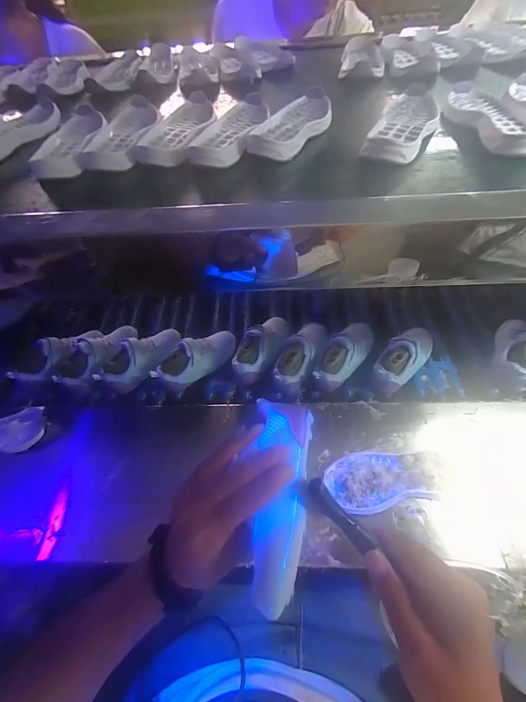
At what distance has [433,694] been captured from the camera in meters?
0.202

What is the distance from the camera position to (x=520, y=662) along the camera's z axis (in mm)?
391

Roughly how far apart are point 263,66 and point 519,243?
2.630 feet

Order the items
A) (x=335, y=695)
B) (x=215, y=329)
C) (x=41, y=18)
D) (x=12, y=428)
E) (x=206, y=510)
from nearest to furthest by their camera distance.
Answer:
(x=206, y=510) → (x=335, y=695) → (x=12, y=428) → (x=215, y=329) → (x=41, y=18)

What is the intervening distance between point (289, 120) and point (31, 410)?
0.641 meters

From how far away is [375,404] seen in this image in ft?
1.757

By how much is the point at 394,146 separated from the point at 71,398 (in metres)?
0.738

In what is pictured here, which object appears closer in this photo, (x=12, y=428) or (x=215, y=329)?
(x=12, y=428)

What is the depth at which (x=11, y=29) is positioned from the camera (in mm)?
923

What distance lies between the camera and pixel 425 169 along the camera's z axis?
0.345 metres

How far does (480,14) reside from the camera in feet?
3.103

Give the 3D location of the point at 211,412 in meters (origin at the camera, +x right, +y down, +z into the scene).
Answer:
(-0.097, 0.117, 0.560)

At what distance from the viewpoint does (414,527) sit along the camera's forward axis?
0.422 metres

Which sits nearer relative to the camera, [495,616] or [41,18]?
[495,616]

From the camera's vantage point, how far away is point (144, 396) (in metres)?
0.616

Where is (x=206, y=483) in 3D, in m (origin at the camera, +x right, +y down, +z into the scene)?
(-0.050, 0.117, 0.260)

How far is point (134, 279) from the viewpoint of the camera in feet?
2.689

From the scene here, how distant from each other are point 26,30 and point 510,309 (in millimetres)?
1773

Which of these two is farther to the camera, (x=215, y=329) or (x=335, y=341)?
(x=215, y=329)

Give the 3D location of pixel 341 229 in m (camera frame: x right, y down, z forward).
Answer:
(0.142, -0.220, 0.531)

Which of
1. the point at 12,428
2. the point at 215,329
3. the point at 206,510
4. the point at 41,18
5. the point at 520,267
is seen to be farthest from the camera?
the point at 41,18

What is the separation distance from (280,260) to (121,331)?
409 millimetres
